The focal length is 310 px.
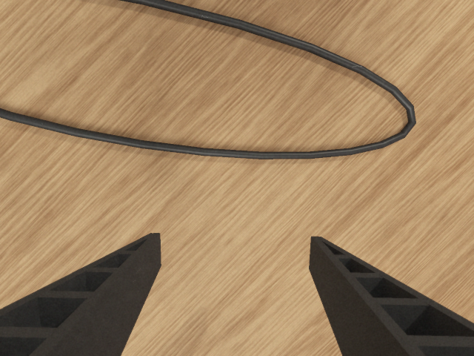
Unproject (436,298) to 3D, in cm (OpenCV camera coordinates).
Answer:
(15.9, 9.6, 24.5)

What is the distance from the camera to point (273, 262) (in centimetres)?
21.5

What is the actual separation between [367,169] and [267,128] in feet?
0.253

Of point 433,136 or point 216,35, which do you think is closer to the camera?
point 216,35

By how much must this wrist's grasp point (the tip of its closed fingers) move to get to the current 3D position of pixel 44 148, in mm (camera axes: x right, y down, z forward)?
(-110, -53, 26)

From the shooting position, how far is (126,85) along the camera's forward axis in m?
0.177

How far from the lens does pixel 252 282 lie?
21.5cm

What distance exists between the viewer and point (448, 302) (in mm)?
248

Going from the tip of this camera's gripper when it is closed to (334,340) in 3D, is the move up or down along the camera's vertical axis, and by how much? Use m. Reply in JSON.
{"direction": "down", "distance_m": 0.089}

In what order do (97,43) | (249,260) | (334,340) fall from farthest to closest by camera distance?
(334,340), (249,260), (97,43)

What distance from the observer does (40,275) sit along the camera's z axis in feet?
0.622

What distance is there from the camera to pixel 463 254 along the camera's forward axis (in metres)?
0.241

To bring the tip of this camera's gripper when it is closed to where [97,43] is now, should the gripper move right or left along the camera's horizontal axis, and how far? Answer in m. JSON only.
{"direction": "left", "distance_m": 0.076}

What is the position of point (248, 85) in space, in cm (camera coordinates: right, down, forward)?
(0.7, -5.7, 18.9)

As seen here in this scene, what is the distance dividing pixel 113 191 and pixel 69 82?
0.217ft

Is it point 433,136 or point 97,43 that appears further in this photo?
point 433,136

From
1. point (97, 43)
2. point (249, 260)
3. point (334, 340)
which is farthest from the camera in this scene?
point (334, 340)

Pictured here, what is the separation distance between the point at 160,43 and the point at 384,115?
15.1 cm

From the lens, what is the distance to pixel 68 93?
0.567 ft

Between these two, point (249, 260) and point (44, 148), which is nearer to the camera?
point (44, 148)

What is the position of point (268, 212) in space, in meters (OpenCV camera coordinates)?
(0.022, 0.023, 0.207)

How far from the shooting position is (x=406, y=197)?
223 millimetres

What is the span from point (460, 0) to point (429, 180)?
0.120 metres

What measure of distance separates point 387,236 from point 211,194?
0.440 ft

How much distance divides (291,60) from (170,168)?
0.330ft

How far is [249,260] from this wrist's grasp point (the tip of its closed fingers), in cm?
6.5

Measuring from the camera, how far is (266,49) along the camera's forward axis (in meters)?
0.186
